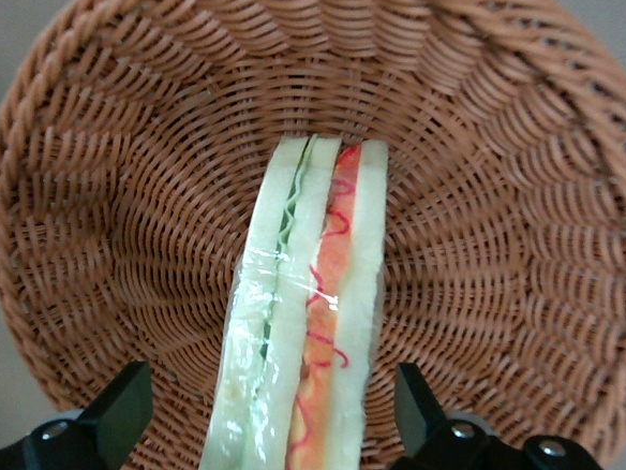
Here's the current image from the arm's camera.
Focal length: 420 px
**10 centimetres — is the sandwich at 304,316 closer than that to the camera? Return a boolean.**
false

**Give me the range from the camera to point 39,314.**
~21.2 centimetres

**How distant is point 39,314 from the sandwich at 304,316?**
~15.6 centimetres

